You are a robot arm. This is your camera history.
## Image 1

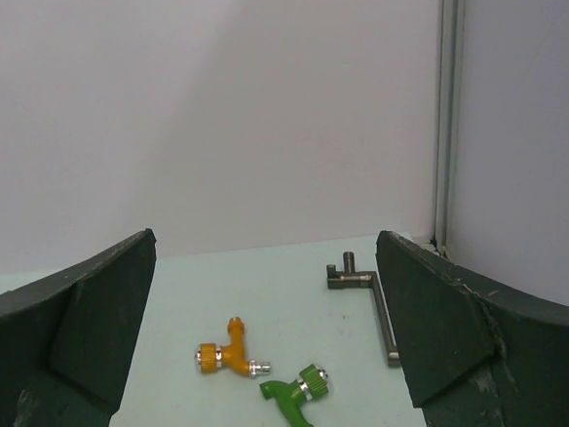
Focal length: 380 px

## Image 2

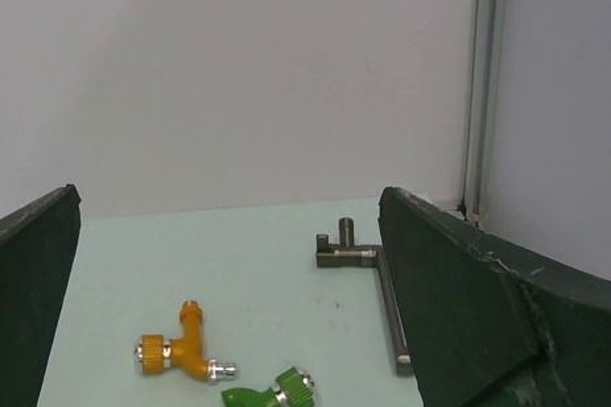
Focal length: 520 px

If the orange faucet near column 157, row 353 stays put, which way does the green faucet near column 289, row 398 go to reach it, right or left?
left
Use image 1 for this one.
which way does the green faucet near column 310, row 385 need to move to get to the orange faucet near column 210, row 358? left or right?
left
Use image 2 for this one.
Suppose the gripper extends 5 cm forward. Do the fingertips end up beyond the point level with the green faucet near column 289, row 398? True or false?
True.
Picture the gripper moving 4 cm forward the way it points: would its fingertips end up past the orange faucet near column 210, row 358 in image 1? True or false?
False.
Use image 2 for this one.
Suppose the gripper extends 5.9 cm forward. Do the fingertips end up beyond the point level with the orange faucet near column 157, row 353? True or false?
False.
